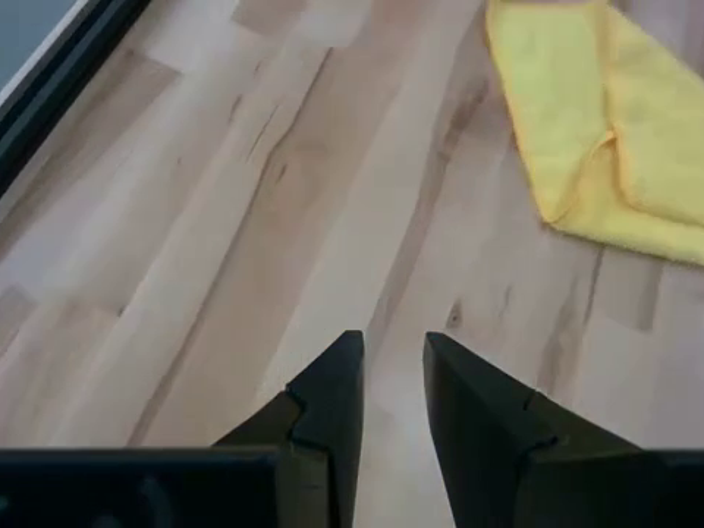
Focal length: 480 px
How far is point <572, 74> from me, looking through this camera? 365 mm
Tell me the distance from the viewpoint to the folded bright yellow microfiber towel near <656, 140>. 353 mm
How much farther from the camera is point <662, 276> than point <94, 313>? 60 mm
